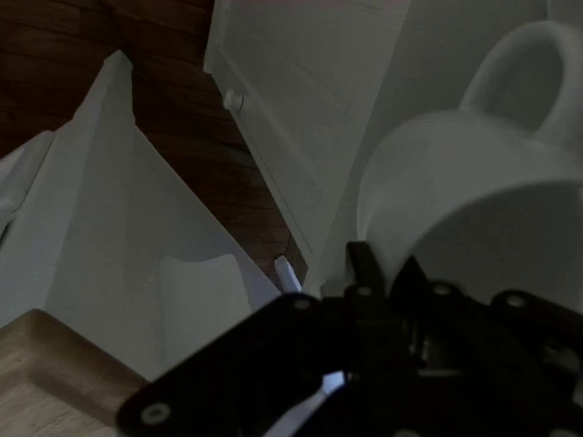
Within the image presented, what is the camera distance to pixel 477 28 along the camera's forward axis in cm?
24.5

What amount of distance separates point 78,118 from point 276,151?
0.979 ft

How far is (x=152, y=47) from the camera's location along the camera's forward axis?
0.984 metres

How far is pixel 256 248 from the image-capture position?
1.324 meters

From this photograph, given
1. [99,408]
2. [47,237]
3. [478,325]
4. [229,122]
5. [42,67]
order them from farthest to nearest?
[229,122], [42,67], [47,237], [99,408], [478,325]

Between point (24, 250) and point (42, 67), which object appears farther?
point (42, 67)

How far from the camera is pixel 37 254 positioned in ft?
1.012

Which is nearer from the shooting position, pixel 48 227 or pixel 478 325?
pixel 478 325

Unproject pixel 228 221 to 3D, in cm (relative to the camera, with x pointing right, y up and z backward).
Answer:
(-17.7, -0.9, -124.8)

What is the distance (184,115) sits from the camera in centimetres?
107.0

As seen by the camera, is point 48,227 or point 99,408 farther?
point 48,227

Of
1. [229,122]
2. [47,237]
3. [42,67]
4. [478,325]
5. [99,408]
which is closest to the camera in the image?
[478,325]

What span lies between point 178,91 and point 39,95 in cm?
29.2

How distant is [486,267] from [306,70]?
11.01 inches

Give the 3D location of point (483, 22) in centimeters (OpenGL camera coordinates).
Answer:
(10.6, 10.8, -24.4)

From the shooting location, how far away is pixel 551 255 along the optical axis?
193 millimetres

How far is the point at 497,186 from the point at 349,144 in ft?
0.516

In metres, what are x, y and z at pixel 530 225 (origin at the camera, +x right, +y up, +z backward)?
(0.105, -0.003, -0.195)

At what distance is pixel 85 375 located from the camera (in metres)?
0.213

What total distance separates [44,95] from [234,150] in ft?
1.425

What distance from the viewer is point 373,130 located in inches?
10.40

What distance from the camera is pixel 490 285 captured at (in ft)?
0.687

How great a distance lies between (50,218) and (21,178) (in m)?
0.180
